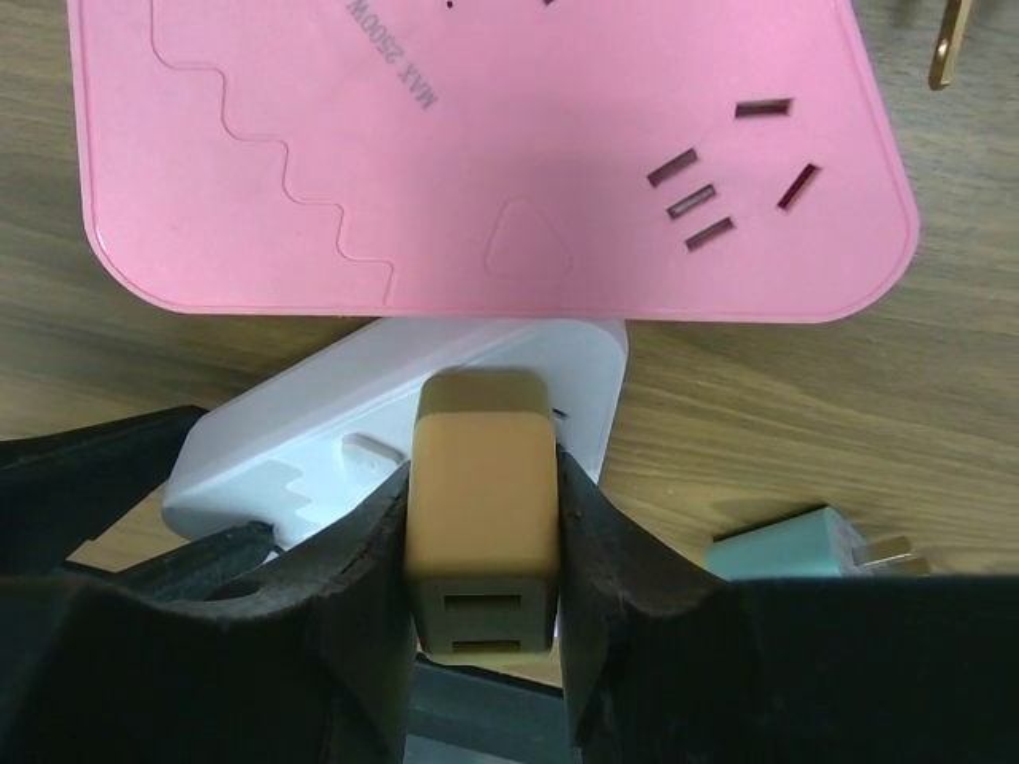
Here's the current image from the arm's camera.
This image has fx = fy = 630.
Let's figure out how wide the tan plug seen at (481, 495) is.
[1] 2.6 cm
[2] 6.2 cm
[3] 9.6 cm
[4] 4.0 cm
[1]

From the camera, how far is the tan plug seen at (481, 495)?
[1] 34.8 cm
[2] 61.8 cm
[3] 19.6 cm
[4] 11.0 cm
[4]

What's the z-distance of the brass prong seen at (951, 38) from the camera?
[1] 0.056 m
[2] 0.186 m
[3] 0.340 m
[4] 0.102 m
[4]

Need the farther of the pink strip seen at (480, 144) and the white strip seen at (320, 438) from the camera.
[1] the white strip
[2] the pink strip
[1]

